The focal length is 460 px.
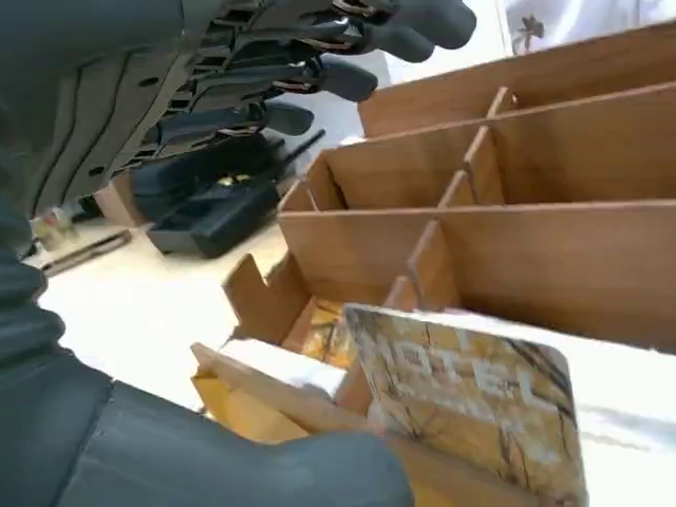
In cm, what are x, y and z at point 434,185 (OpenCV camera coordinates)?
(4.7, -3.3, 22.3)

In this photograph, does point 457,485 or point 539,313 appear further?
point 539,313

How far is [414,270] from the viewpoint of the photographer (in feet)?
0.53

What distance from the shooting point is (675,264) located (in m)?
0.12

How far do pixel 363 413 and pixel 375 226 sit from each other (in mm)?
79

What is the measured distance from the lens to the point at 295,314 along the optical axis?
9.96 inches

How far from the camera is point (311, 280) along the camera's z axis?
252mm

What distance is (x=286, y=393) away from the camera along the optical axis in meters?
0.16

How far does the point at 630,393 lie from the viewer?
101 mm

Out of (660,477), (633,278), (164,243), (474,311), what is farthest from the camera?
(164,243)

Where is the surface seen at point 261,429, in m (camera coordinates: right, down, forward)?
(-0.032, 0.074, 0.195)

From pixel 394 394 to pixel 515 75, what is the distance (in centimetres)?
15.5

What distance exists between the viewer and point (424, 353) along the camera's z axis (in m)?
0.10

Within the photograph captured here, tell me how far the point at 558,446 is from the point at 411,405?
0.119ft

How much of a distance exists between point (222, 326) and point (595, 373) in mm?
324

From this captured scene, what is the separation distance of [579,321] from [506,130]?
81 millimetres

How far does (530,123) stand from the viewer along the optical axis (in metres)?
0.18

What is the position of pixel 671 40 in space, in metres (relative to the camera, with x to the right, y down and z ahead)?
(0.118, -0.075, 0.156)

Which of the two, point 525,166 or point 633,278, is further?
point 525,166

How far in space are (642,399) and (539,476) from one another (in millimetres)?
30

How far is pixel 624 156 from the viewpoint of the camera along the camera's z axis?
161 millimetres

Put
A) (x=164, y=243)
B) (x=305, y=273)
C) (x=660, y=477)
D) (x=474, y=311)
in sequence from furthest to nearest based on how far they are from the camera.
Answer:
(x=164, y=243), (x=305, y=273), (x=474, y=311), (x=660, y=477)

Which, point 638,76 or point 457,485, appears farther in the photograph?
point 638,76
